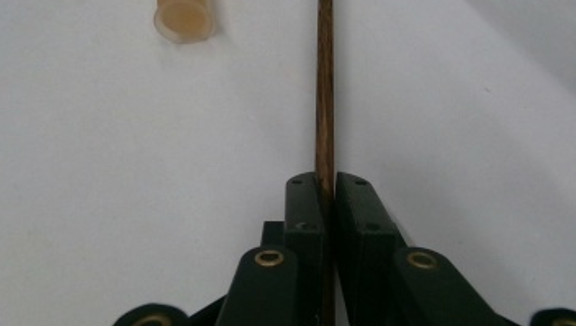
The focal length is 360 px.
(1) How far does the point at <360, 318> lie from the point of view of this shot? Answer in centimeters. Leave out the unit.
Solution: 7.3
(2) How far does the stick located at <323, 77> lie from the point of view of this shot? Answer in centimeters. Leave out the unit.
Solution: 13.1
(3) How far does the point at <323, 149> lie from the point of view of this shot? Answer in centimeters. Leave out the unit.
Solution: 11.7
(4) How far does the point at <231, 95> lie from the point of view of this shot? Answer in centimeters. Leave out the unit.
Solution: 13.2
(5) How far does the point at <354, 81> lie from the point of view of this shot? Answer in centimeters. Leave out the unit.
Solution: 13.3
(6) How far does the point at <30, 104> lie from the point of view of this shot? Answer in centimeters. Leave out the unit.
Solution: 13.3
